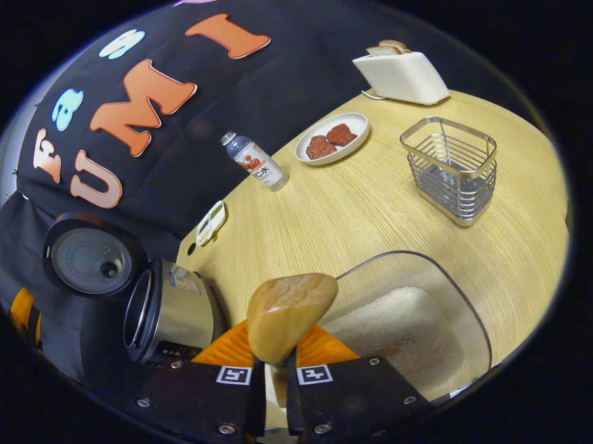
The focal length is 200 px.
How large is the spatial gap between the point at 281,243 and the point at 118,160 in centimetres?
68.3

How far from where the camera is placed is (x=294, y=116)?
0.575 m

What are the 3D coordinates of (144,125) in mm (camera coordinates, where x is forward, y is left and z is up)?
(429, 485, 373)

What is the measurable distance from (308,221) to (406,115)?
36.0 centimetres

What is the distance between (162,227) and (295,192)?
0.678m

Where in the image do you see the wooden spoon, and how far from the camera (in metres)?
[291,314], 0.072 metres

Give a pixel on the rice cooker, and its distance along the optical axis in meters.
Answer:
[172, 314], 0.205 meters

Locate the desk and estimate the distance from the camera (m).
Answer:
(369, 209), 0.279 m

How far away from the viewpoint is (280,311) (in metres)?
0.071

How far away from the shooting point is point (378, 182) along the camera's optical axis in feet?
0.974

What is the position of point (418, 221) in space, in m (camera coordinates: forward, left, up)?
(0.219, -0.157, 0.001)

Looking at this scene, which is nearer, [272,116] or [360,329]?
[360,329]

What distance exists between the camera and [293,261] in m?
0.311

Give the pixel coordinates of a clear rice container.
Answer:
(478, 330)

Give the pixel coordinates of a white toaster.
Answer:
(402,74)

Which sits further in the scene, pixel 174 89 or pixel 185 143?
pixel 185 143

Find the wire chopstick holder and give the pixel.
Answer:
(453, 166)

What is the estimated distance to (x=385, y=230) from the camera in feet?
0.799

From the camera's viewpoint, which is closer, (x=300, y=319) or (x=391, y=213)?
(x=300, y=319)

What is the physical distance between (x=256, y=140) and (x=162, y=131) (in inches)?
12.98

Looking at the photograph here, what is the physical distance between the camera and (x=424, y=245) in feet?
0.650

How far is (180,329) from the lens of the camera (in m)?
0.201

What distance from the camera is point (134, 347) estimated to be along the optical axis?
0.160m
